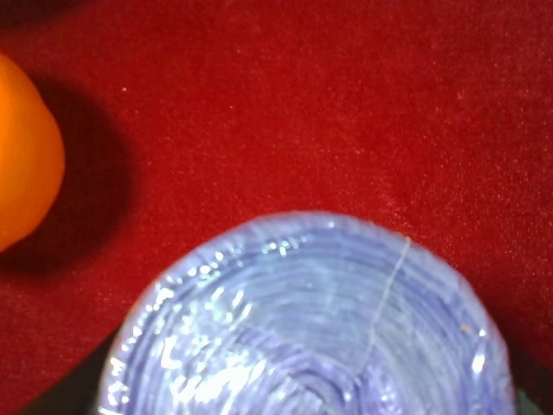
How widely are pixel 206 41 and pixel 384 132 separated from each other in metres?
0.074

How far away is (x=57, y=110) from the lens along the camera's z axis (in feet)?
0.640

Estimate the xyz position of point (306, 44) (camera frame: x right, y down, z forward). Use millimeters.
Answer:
(12, -61, 193)

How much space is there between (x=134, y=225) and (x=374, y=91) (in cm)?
10.0

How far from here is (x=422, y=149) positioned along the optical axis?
188mm

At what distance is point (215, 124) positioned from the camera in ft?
0.631

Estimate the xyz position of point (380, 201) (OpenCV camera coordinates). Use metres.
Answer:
(0.038, -0.003, 0.187)

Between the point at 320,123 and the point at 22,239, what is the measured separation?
0.116m

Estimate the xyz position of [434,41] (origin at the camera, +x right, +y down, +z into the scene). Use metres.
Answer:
(0.058, -0.062, 0.192)

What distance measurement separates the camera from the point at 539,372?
0.346 ft

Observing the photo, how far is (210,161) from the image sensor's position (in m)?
0.191

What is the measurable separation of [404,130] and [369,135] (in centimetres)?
1.3

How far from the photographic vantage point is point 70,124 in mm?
194

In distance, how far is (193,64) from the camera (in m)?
0.194

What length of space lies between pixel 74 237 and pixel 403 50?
138 millimetres

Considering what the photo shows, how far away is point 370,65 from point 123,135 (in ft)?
0.309

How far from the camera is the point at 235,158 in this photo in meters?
0.191

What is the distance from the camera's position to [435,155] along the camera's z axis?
0.188 meters
